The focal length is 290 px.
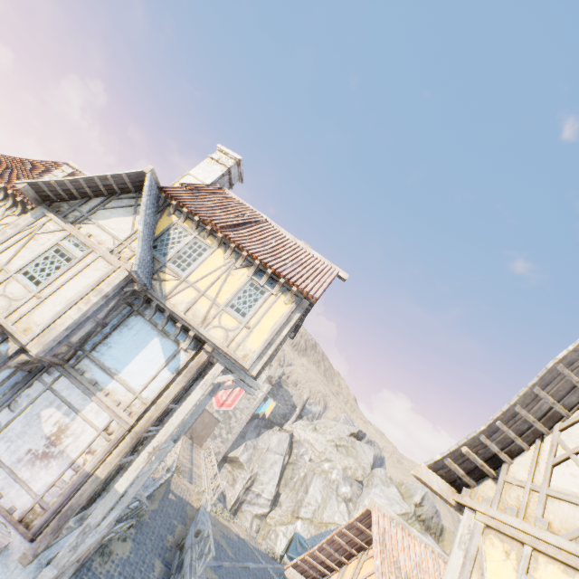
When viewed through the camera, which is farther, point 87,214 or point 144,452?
point 87,214

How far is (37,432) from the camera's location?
7609 millimetres

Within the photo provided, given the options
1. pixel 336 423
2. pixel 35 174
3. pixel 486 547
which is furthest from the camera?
pixel 336 423

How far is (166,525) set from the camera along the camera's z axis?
54.1ft

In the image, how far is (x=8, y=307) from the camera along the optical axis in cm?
777

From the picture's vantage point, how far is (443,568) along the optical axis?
7715 millimetres

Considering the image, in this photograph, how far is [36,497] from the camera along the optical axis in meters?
7.08

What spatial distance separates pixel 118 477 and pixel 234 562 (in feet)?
37.2

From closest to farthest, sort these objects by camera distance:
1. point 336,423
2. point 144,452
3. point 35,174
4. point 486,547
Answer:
point 486,547 < point 144,452 < point 35,174 < point 336,423

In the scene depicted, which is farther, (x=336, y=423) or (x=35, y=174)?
(x=336, y=423)

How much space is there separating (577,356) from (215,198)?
11.8m

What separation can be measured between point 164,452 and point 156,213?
8.29 m

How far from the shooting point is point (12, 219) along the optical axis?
1034cm

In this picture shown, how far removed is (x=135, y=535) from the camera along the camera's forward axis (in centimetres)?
1434

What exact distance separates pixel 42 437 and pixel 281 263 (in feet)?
27.2

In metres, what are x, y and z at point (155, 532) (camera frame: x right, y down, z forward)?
(-7.15, 12.92, 15.40)

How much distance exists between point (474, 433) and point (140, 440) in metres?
9.75

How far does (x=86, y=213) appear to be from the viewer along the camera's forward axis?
9.54 meters

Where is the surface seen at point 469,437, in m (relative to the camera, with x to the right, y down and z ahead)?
(3.13, 2.57, 5.02)

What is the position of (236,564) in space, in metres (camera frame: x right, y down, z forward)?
(-2.91, 15.14, 15.91)

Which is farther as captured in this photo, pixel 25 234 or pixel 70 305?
pixel 25 234

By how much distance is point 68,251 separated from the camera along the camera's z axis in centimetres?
864

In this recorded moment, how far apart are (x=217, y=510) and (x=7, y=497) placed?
17.8m
